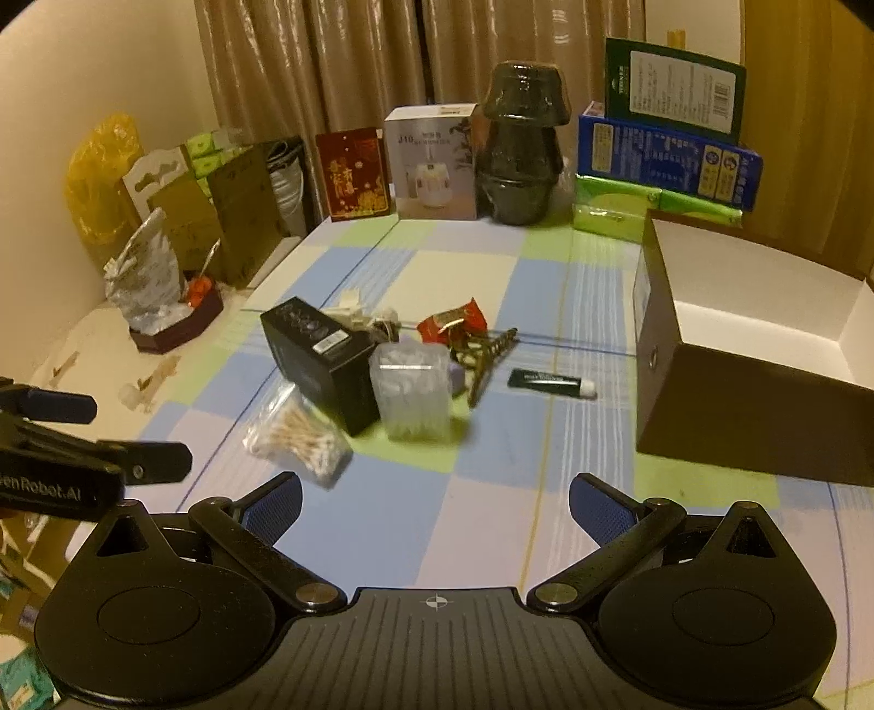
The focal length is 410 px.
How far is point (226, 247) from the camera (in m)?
1.06
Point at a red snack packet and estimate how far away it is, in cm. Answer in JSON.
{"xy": [454, 323], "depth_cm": 40.9}
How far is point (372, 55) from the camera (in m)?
1.16
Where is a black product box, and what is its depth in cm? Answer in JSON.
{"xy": [323, 361], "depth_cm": 29.7}
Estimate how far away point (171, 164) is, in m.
1.11
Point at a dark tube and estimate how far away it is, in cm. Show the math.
Location: (549, 381)
Endpoints: (509, 377), (596, 390)
Size in the image = √((596 - 509)² + (390 - 377)²) = 88 px
Actual size ≈ 8.2 cm
Distance from the camera = focal length × actual size / size in the image = 410 × 8.2 / 88 = 38.2 cm
